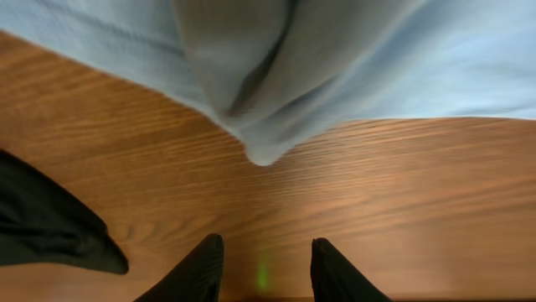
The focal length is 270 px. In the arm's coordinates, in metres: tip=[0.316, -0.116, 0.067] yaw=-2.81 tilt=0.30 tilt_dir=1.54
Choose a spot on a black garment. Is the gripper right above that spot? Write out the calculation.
Black garment: pixel (53, 231)
Where the gripper would land: (283, 121)
Gap right in the picture: about -0.199 m
Gap up in the picture: about -0.125 m
Picture right, in the arm's axes = (cos(yaw), sin(yaw)) = (cos(-2.81), sin(-2.81)) = (-0.946, -0.326)
Picture up, in the arm's axes = (-sin(yaw), cos(yaw)) = (0.326, -0.946)
Move = gap right * picture right + gap up * picture up = -0.199 * (-0.946, -0.326) + (-0.125) * (0.326, -0.946) = (0.148, 0.183) m
Goal = tip + move = (0.316, -0.116) + (0.148, 0.183) = (0.464, 0.067) m
Length of the move = sqrt(0.148^2 + 0.183^2) = 0.235 m
Lined up (within 0.02 m)? 0.235 >= 0.02, so no
